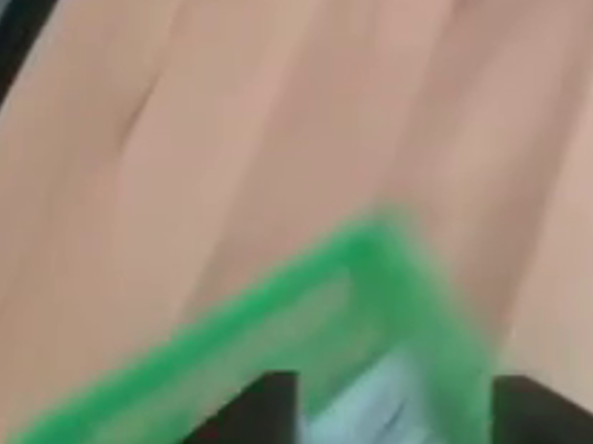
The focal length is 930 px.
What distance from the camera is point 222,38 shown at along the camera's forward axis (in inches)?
12.96

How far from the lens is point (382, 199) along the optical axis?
28.8 cm

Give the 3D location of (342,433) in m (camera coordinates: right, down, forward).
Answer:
(0.013, 0.058, 0.254)

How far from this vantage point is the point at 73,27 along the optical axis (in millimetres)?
350

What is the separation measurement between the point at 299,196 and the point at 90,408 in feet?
0.332

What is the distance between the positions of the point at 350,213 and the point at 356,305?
5.1 cm

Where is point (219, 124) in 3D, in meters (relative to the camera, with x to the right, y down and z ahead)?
(-0.026, -0.033, 0.315)

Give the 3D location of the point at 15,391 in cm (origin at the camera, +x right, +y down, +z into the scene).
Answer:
(-8.9, 5.4, 29.7)

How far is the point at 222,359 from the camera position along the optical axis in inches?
9.35

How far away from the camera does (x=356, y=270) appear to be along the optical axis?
0.768ft

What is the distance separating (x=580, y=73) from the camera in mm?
287

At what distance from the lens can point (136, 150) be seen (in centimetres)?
32.0

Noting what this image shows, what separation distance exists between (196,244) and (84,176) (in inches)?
2.05

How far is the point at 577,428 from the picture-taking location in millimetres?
88

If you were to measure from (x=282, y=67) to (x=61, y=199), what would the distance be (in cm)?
8.8

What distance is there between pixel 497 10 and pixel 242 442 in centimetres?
24.8

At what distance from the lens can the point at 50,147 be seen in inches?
13.01
